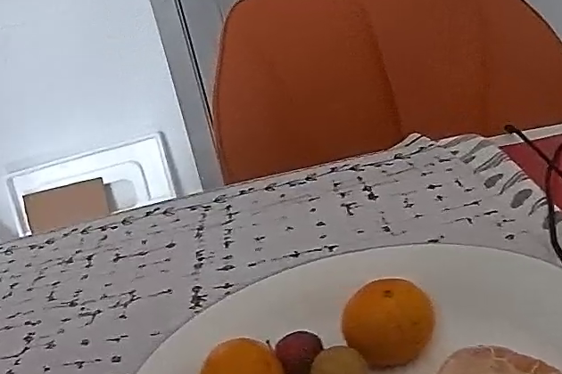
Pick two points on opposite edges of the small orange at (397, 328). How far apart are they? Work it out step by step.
Real size: about 3.9 cm
Edges: (358, 291), (421, 351)
Size in the image = sqrt((421 - 358)^2 + (351 - 291)^2) = 87 px
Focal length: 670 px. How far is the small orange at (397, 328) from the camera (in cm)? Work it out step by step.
Distance from the camera = focal length * real size / size in the image = 670 * 3.9 / 87 = 30.0 cm
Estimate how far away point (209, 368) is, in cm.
27.8
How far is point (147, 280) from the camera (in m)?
0.458
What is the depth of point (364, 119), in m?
0.817
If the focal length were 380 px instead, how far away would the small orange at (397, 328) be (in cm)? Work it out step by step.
Distance from the camera = focal length * real size / size in the image = 380 * 3.9 / 87 = 17.0 cm
